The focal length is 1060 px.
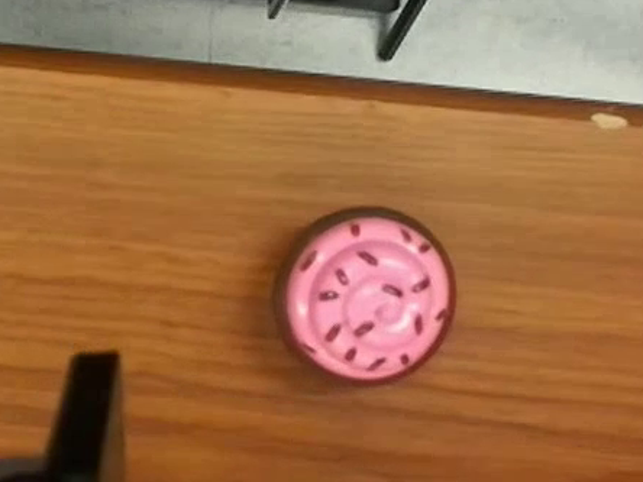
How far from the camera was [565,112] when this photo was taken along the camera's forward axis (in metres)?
0.334

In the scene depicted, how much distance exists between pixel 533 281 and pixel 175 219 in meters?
0.111

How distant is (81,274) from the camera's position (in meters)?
0.312

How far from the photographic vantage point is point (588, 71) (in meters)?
1.098

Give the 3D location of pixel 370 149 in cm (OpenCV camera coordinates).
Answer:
(1.4, -2.7, 32.4)

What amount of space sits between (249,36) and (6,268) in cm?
75.2

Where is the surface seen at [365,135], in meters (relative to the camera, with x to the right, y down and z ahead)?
(0.013, -0.032, 0.324)

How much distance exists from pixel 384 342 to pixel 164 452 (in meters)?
0.078

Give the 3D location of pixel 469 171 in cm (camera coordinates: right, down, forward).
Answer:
(4.4, -2.1, 32.8)

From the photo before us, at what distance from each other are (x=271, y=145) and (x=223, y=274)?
4.1 cm

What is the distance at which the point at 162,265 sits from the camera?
0.316 meters

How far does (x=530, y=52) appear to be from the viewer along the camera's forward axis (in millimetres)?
1089

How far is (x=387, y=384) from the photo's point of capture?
32.5cm

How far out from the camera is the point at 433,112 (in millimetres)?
327

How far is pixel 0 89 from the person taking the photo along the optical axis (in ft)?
1.006

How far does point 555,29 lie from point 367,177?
2.688 feet

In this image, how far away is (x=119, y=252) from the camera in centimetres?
31.4

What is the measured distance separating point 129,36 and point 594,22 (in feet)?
1.515
